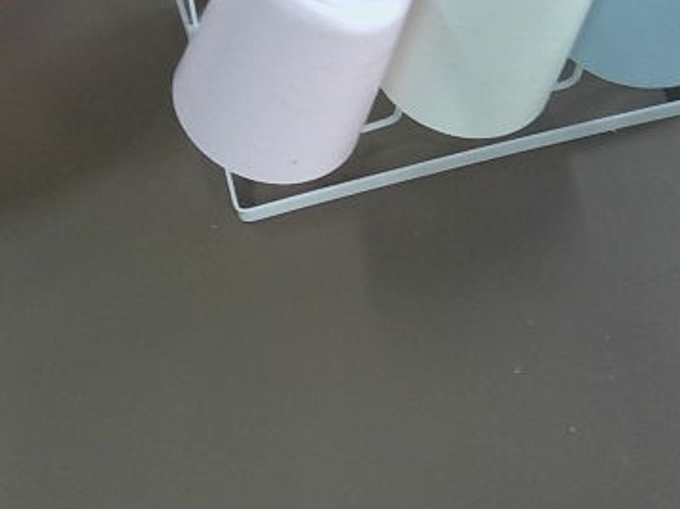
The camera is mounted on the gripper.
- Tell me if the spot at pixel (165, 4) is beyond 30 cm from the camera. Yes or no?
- Yes
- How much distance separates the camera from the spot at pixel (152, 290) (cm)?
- 41 cm
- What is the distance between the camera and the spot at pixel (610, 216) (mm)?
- 412 mm
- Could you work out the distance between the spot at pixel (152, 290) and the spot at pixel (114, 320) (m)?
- 0.02 m
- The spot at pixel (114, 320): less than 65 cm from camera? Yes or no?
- Yes
